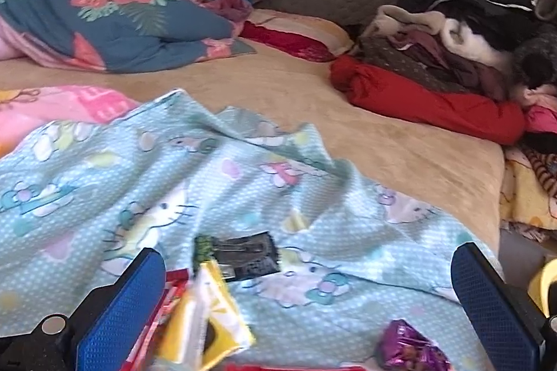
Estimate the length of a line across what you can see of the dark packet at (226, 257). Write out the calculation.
Real size: about 7.4 cm
Endpoints: (193, 259), (278, 254)
Size in the image = sqrt((278 - 193)^2 + (259 - 254)^2) = 85 px
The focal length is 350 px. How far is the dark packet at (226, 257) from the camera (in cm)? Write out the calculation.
Distance = focal length * real size / size in the image = 350 * 7.4 / 85 = 30.5 cm
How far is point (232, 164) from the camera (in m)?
0.421
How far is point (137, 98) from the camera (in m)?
0.617
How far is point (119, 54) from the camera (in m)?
0.695
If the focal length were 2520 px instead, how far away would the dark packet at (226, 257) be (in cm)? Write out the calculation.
Distance = focal length * real size / size in the image = 2520 * 7.4 / 85 = 219.4 cm
